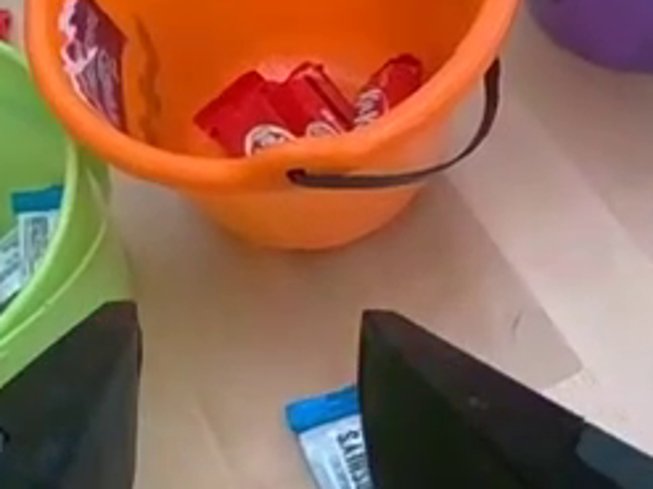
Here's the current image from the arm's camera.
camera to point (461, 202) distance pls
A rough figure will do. 38 centimetres
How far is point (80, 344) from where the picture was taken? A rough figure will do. 9 centimetres
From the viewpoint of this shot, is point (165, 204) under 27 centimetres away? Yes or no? No
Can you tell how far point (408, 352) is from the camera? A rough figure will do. 9 centimetres
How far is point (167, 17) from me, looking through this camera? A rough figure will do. 36 centimetres
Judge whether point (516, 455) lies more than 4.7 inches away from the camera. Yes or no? No
